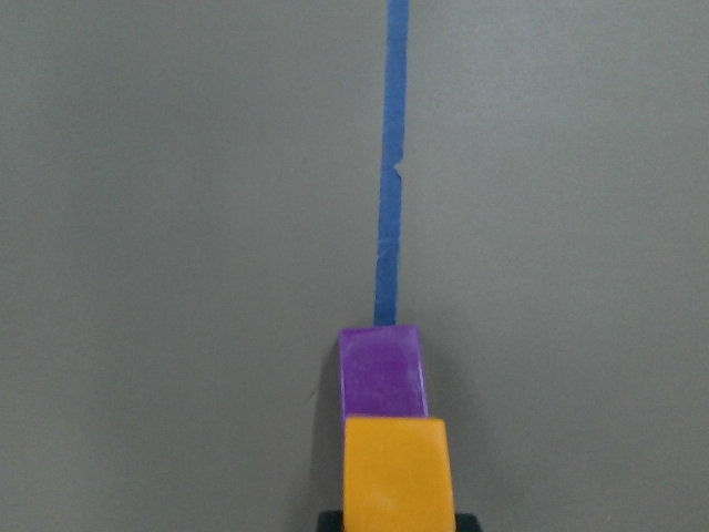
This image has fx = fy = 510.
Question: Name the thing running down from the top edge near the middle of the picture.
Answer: a strip of blue tape

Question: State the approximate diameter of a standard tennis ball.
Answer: A standard tennis ball is about 6.7 cm in diameter.

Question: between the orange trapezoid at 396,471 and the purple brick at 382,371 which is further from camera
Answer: the purple brick

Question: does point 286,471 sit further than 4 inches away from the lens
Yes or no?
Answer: yes

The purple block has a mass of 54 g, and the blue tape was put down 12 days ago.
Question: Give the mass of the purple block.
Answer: The purple block has a mass of 54 g.

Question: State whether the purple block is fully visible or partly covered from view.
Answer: The purple block is partly covered from view.

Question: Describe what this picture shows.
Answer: An orange block and a purple block sit at the bottom of a plain grey surface, with a strip of blue tape running up from them to the top edge.

